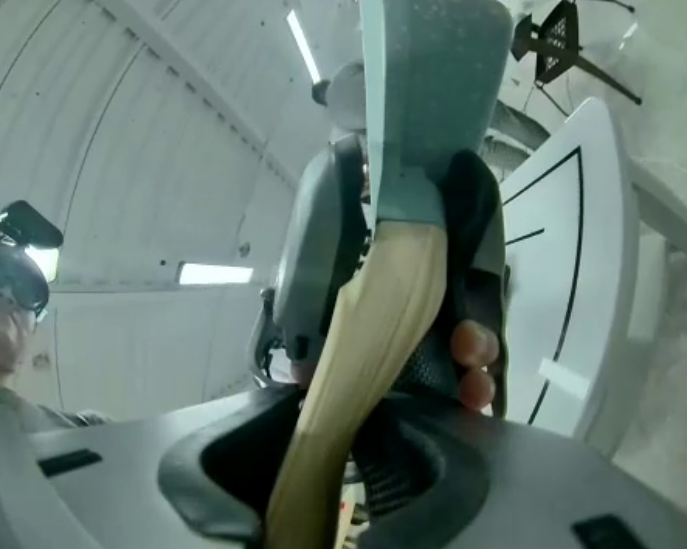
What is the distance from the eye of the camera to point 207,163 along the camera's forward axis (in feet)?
6.539

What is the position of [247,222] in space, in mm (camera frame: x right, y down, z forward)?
(-1278, -700, 2942)

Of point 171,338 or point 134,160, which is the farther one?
point 171,338

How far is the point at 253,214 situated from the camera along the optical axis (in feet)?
9.962

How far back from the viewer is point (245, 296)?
10.964 ft

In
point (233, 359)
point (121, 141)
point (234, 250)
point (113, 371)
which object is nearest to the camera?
point (121, 141)

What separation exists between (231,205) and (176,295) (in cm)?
126.6

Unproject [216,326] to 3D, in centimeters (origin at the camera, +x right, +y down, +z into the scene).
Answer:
(-168.1, 69.6, 282.0)

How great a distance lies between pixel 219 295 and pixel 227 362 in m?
1.347

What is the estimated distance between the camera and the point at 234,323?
10.630 ft

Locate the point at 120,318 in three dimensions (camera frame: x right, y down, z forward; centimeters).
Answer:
(-185.3, 37.3, 146.0)

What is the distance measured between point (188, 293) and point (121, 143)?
1.424 metres

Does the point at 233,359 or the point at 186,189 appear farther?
the point at 233,359

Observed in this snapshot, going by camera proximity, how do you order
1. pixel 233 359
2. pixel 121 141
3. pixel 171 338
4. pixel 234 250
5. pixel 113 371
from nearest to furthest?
pixel 121 141
pixel 113 371
pixel 171 338
pixel 234 250
pixel 233 359

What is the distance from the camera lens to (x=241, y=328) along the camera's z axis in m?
3.422

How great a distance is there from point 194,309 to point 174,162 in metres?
1.590

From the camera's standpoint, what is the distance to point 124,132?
1.113 m

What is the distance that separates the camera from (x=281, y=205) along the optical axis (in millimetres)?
3683

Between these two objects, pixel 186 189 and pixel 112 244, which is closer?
pixel 112 244

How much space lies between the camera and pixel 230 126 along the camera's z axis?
82.85 inches

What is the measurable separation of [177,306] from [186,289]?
0.317 meters

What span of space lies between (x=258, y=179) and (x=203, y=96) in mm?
1315

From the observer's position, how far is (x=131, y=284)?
1.526 meters
